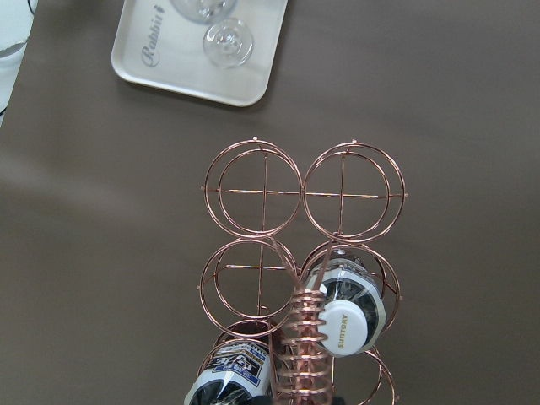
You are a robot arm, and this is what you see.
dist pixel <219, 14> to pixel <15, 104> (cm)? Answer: ~32.2 centimetres.
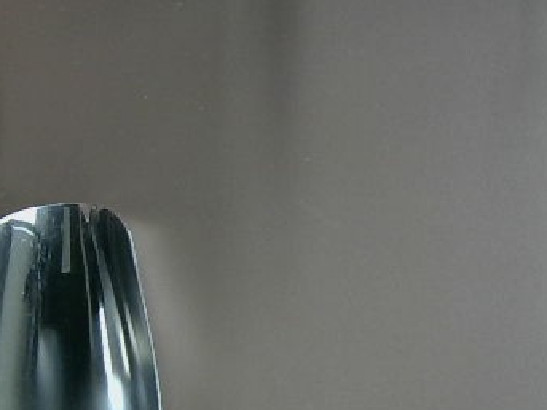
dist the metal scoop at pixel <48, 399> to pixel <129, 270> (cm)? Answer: ~6.6 centimetres.
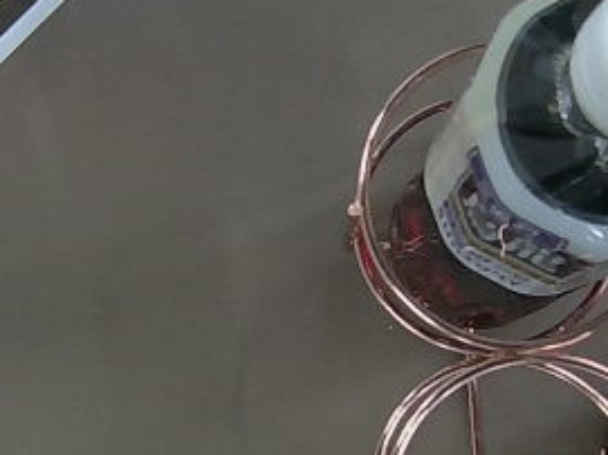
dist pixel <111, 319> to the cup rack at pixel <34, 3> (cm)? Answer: ~12.8 centimetres.
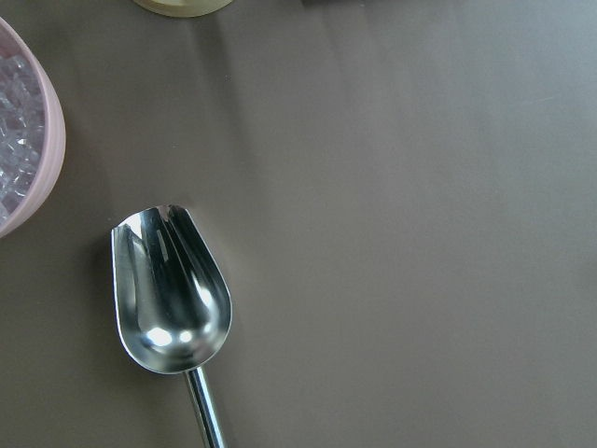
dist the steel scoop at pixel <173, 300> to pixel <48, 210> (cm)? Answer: ~14.5 centimetres.
